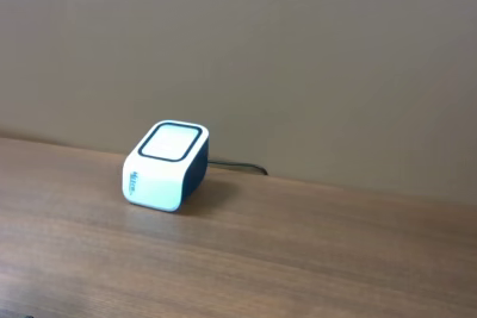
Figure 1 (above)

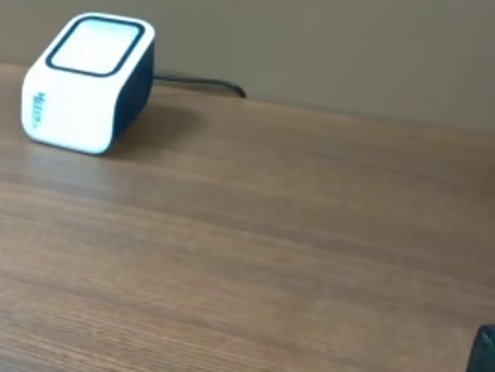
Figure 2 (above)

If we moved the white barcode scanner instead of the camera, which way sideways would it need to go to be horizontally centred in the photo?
Right.
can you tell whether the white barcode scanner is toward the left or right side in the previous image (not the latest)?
Left.
